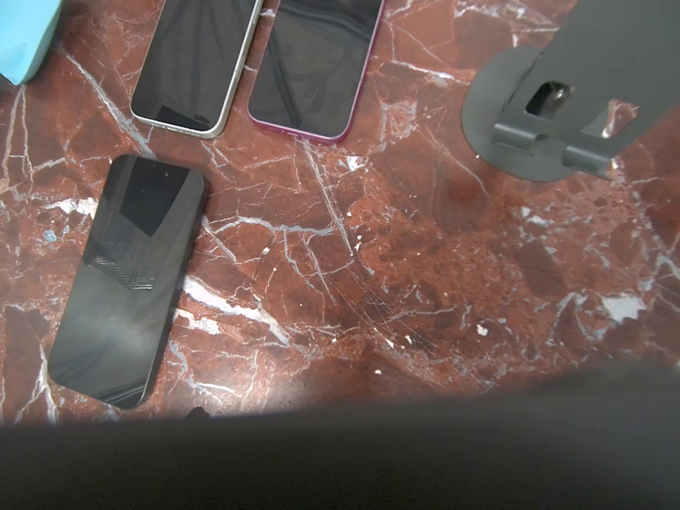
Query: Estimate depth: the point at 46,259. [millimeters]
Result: 184mm.
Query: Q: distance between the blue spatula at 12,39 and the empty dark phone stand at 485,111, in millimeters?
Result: 353mm.
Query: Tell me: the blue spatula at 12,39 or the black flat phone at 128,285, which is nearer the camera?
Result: The black flat phone.
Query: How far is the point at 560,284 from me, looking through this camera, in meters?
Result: 0.181m.
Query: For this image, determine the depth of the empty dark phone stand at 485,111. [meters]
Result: 0.195m.
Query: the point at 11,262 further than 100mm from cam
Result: Yes.
